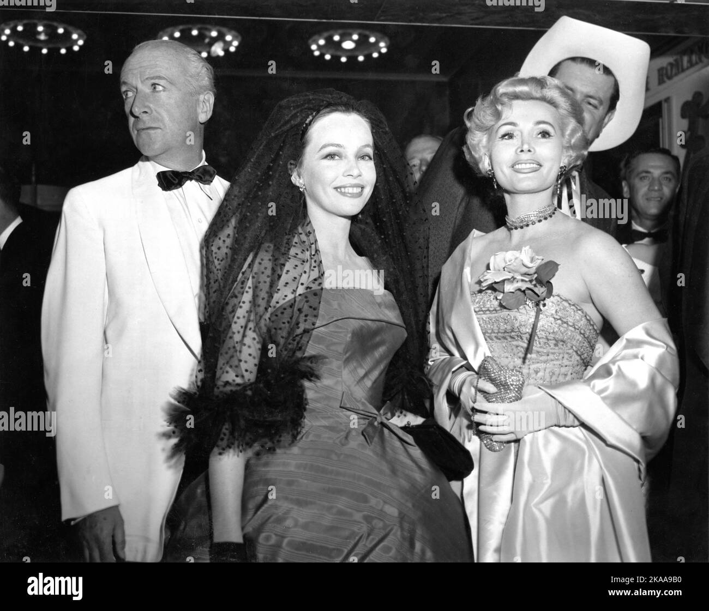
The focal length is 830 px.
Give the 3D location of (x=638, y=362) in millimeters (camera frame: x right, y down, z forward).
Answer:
(903, 180, 2641)

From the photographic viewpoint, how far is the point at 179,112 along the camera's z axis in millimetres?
3029

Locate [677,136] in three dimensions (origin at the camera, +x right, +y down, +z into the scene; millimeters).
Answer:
(1271, -665, 3271)

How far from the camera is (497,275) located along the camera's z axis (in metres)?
2.71

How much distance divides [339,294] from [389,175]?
51cm

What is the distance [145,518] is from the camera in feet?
9.58

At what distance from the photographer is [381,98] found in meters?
3.27

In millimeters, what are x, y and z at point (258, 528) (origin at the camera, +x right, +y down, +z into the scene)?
(-302, 706, 2625)

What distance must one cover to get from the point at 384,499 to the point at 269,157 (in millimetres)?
1213

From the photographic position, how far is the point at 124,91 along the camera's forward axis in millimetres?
3074

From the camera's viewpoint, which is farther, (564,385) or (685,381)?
(685,381)

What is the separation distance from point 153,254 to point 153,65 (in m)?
0.70

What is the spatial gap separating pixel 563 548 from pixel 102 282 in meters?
1.81

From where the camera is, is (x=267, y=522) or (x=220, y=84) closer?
(x=267, y=522)

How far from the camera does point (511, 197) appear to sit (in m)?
2.90

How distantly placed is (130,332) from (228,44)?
3.80ft

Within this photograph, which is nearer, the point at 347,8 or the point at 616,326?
the point at 616,326

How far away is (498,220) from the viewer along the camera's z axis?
321cm

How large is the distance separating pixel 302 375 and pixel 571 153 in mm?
1197

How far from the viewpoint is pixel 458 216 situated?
3248 mm

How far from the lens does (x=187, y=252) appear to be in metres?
2.97
